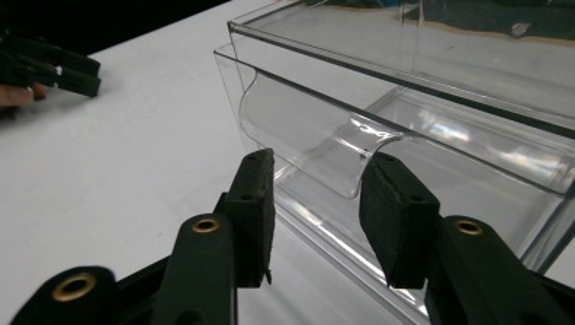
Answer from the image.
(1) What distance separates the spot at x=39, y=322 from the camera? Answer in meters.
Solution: 0.05 m, roughly.
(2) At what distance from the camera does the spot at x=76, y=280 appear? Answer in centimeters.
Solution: 6 cm from the camera.
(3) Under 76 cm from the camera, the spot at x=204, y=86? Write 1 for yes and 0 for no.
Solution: 1
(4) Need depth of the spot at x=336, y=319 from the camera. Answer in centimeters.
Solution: Depth: 16 cm.
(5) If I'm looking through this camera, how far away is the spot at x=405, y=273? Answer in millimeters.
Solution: Roughly 76 mm.
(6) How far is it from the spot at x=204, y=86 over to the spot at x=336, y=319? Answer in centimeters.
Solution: approx 31 cm
